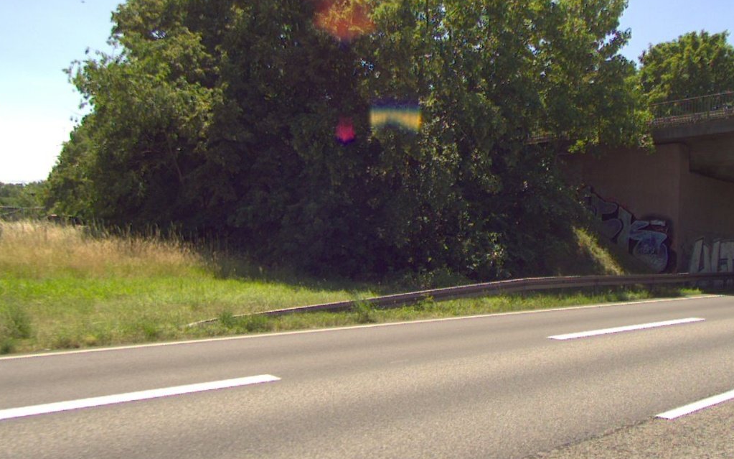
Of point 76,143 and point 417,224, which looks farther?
point 76,143

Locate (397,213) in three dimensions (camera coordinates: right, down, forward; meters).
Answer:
(1.02, -0.52, 24.67)

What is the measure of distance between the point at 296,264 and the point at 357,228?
2992mm

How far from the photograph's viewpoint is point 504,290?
1991 cm

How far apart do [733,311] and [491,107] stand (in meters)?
10.5

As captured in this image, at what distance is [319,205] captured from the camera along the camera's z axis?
76.7ft

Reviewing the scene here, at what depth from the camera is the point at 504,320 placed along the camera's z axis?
1452 centimetres

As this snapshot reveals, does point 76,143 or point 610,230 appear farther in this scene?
point 610,230

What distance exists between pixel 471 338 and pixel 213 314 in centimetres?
500

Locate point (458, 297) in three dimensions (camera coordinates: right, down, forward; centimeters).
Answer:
(227, 162, 1787)

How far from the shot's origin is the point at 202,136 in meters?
28.3

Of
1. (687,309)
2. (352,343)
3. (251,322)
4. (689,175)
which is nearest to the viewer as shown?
(352,343)

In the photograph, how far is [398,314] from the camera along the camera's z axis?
50.7ft

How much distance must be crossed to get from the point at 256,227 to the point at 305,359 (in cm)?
1732

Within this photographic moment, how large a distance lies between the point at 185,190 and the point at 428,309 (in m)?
14.2

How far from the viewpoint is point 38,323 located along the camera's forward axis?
10.9 meters

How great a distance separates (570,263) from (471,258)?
5160 mm

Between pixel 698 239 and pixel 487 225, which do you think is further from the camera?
pixel 698 239

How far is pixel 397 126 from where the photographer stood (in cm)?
2809

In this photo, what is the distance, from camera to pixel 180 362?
29.7ft

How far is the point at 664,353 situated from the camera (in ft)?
34.3

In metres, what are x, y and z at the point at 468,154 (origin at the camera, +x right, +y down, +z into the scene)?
(3.61, -2.57, 25.76)

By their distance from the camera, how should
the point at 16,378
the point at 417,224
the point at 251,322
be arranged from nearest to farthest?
the point at 16,378, the point at 251,322, the point at 417,224
